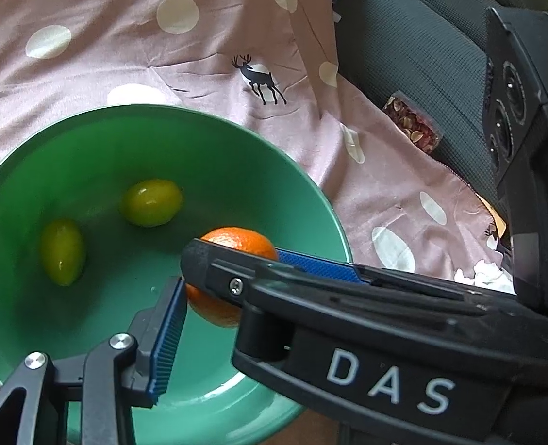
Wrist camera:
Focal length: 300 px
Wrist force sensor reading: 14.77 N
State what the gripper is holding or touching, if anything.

A round orange fruit-like object

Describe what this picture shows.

A black gripper reaches into a green bowl holding a round orange item and two small yellow-green oval ones, on a pinkish cloth with pale spots and a dark deer design.

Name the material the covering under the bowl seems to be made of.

Fabric

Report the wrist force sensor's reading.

14.77 N

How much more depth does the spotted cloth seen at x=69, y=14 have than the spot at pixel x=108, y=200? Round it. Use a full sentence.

Taking the spot at pixel x=108, y=200 as the reference, the spotted cloth seen at x=69, y=14 is farther away by 8 centimetres.

